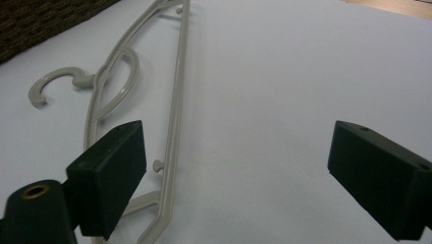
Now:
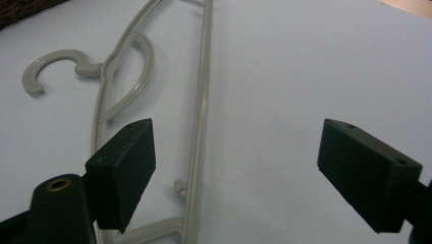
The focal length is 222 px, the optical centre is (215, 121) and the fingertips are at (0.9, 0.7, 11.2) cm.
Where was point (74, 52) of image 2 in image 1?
[73, 68]
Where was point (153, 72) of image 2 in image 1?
[138, 78]
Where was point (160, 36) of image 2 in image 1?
[146, 49]
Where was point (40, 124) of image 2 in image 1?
[42, 129]
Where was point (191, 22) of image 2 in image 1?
[173, 36]
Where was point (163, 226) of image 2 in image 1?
[143, 200]
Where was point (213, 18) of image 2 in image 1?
[189, 29]
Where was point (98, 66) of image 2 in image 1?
[91, 77]
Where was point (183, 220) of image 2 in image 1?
[160, 194]
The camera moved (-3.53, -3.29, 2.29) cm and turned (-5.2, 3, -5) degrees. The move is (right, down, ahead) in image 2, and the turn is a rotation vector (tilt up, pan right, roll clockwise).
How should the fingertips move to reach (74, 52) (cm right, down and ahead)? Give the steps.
Same point in image 1: (73, 68)
Lens distortion: small
With the camera's turn undone = (73, 68) rotated by (5.2, -3, 5) degrees = (58, 30)
Disparity in y = 30 - 52 = -22 px
Pixels from centre = 30 - 121 = -91 px
Depth = (focal length * move down - pixels from centre * move ahead) / disparity = (222 * (-3.29) - (-91) * 2.29) / (-22) = (-730.38 - (-208.39)) / (-22) = -521.99 / (-22) = 23.7 cm
Right of the camera: about -15.2 cm
Down from the camera: about -7.5 cm
From the fingertips = (right, down, depth) - fingertips = (-15.2, -7.5, 23.7) - (0.9, 0.7, 11.2) = (-16.1, -8.2, 12.5) cm
If I closed now, would that point be between the fingertips? no
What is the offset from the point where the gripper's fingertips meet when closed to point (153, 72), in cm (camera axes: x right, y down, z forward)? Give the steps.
Same point in image 1: (138, 78)
Lens distortion: small
With the camera's turn undone = (138, 78) rotated by (5.2, -3, 5) degrees = (128, 48)
Disparity in x = 128 - 153 = -25 px
Pixels from centre = 128 - 215 = -87 px
Depth = (focal length * move right - pixels from centre * move ahead) / disparity = (222 * (-3.53) - (-87) * 2.29) / (-25) = (-783.66 - (-199.23)) / (-25) = -584.43 / (-25) = 23.4 cm
Right of the camera = (x - centre x) * depth / focal length = (153 - 215) * 23.4 / 222 = -6.5 cm
Down from the camera = (y - centre y) * depth / focal length = (72 - 121) * 23.4 / 222 = -5.2 cm
From the fingertips = (right, down, depth) - fingertips = (-6.5, -5.2, 23.4) - (0.9, 0.7, 11.2) = (-7.4, -5.9, 12.2) cm
If I closed now, would that point be between the fingertips? no
